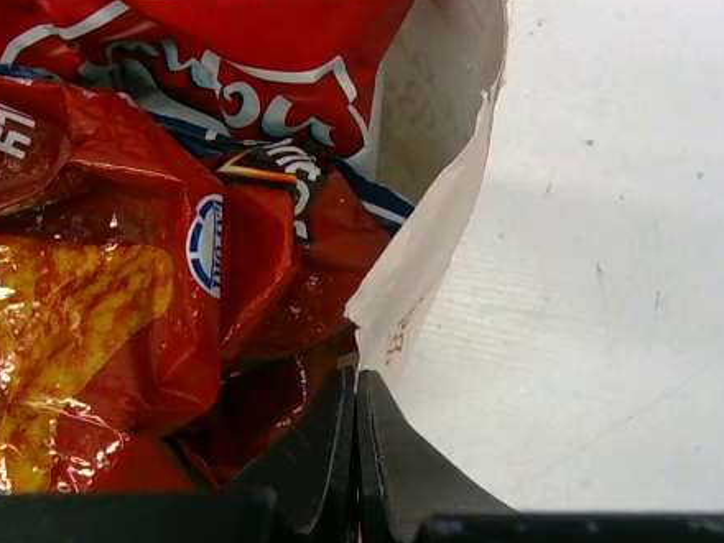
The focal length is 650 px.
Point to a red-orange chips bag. column 35, row 313
